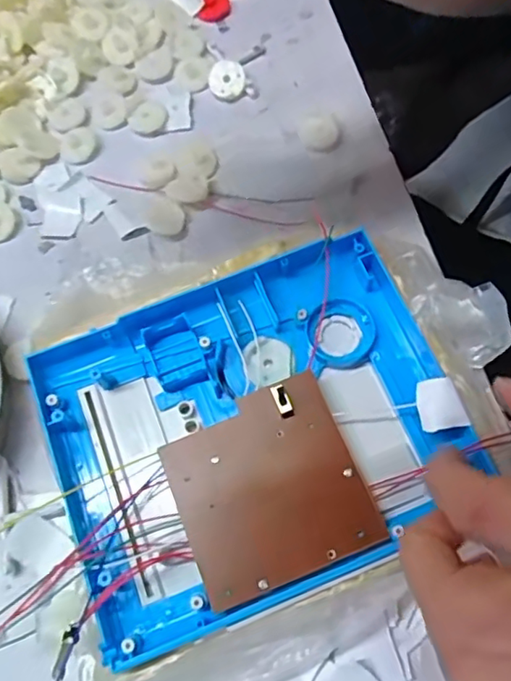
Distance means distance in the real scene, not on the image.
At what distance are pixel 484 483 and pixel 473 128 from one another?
1.094 feet

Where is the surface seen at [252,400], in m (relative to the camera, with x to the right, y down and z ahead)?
(-0.001, 0.025, 0.241)

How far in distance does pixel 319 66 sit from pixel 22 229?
204 mm

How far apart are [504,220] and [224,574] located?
29.3 centimetres

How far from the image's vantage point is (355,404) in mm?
254

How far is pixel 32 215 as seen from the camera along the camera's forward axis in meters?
0.331

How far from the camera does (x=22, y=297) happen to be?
1.023 feet

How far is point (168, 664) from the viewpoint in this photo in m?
0.212

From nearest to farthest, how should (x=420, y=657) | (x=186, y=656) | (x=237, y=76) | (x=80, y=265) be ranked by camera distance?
(x=186, y=656) → (x=420, y=657) → (x=80, y=265) → (x=237, y=76)

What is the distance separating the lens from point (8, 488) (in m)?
0.271

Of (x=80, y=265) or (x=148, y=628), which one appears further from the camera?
(x=80, y=265)

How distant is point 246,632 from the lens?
0.702 feet

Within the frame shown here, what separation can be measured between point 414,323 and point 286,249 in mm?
67

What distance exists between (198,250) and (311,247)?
0.262 feet

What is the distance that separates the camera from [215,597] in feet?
0.713

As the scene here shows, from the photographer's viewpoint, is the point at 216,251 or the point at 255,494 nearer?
the point at 255,494

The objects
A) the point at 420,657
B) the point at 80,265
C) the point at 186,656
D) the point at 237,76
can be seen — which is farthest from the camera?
the point at 237,76

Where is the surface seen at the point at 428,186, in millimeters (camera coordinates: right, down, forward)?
(128, -114, 426)

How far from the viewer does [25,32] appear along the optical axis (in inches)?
14.54

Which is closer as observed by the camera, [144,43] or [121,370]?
[121,370]

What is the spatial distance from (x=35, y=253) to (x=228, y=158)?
0.124 meters

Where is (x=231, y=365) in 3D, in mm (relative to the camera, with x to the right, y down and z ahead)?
(-11, 11, 259)

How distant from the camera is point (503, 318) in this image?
0.820 feet
